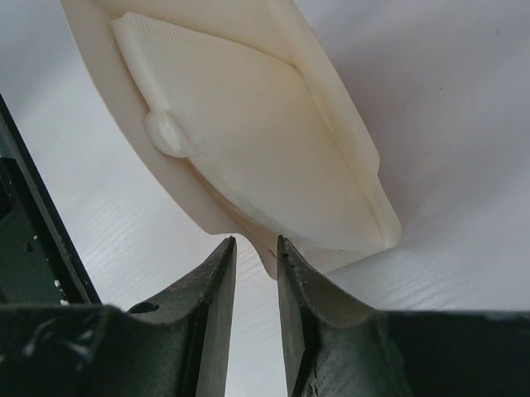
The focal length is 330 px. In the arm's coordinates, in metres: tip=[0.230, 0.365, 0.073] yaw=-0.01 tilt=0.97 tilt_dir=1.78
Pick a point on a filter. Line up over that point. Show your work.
Filter: pixel (248, 156)
Going straight down, the gripper lands at: (256, 245)
Gap right in the picture ≈ 0.006 m (measured in the arm's xy plane; from this camera angle, the point appears left of the landing spot)
Gap up in the picture ≈ 0.036 m
Picture right, in the arm's axes = (cos(yaw), sin(yaw)) = (cos(-0.01), sin(-0.01)) = (1.000, -0.010)
Picture up, in the arm's axes = (-sin(yaw), cos(yaw)) = (0.010, 1.000)
Move = gap right · picture right + gap up · picture up = 0.006 · (1.000, -0.010) + 0.036 · (0.010, 1.000) = (0.006, 0.036) m
New position = tip + move = (0.230, 0.365) + (0.006, 0.036) = (0.236, 0.401) m
Distance to move = √(0.006² + 0.036²) = 0.036 m
Lined up before moving (within 0.02 m)? 0.036 ≥ 0.02, so no
